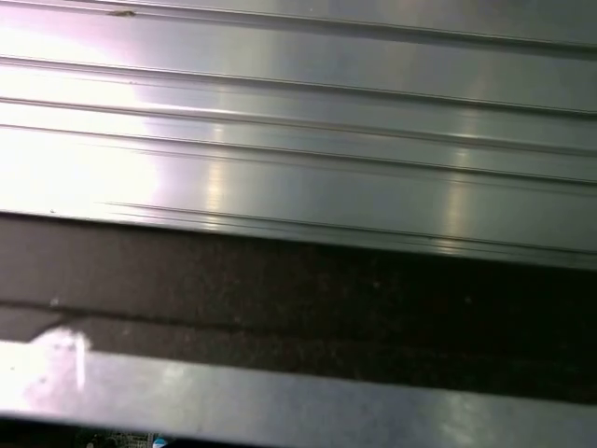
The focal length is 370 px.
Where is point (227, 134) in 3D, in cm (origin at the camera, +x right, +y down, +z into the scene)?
(-4.2, -5.7, 22.3)

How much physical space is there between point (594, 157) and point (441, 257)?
108 millimetres

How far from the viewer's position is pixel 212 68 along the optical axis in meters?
0.22

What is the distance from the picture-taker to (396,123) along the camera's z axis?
0.22 m

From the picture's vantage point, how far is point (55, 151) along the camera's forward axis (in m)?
0.23

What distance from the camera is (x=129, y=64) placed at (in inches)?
8.69

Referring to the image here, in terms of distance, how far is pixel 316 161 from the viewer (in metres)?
0.23

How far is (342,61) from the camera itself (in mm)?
218

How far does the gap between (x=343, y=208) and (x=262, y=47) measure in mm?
108

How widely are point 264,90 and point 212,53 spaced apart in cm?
3.8

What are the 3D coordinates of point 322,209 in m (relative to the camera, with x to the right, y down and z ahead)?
(0.016, -0.013, 0.234)

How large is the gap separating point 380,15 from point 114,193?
195 millimetres

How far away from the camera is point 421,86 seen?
0.714ft

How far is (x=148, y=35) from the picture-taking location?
0.720 ft

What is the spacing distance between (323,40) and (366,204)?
0.10m

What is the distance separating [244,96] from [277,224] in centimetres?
8.0

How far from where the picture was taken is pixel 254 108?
222 millimetres

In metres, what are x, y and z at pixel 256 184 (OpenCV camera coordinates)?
(-0.025, -0.028, 0.230)
